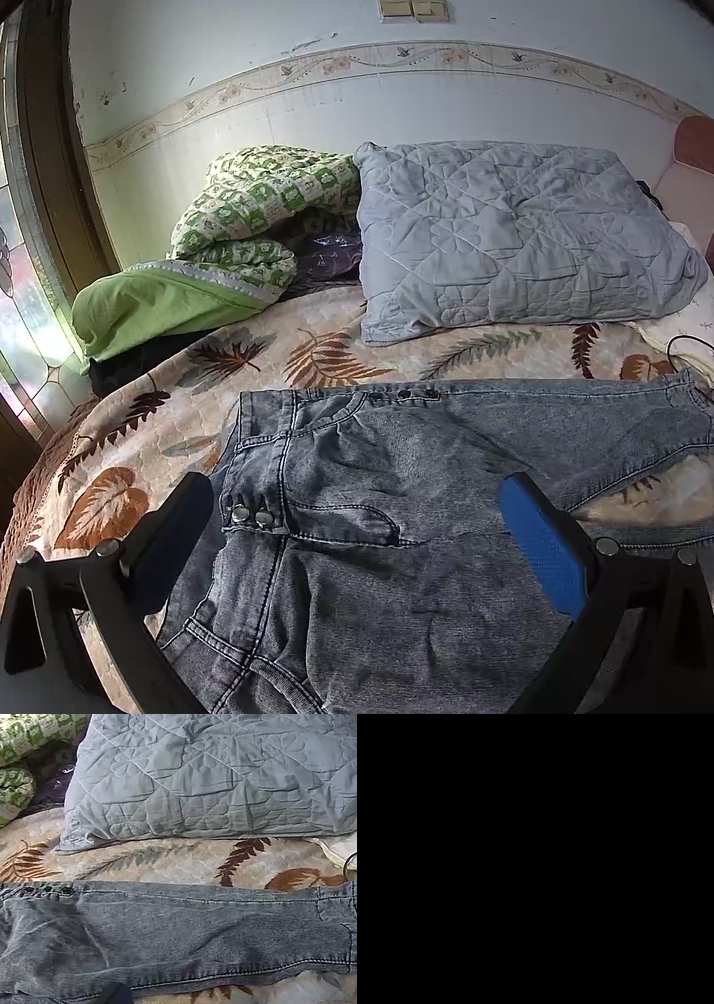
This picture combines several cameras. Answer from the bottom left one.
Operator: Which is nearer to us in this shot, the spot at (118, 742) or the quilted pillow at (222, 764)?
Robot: The quilted pillow at (222, 764)
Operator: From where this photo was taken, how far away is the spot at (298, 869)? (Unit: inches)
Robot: Approx. 17.8 inches
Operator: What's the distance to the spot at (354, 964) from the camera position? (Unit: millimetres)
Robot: Approx. 265 millimetres
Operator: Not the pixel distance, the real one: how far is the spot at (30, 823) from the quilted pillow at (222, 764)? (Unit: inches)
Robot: Approx. 17.7 inches
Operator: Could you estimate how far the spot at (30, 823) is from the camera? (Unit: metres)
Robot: Approx. 0.645 metres
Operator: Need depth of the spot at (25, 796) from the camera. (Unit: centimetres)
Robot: Approx. 64.5 centimetres
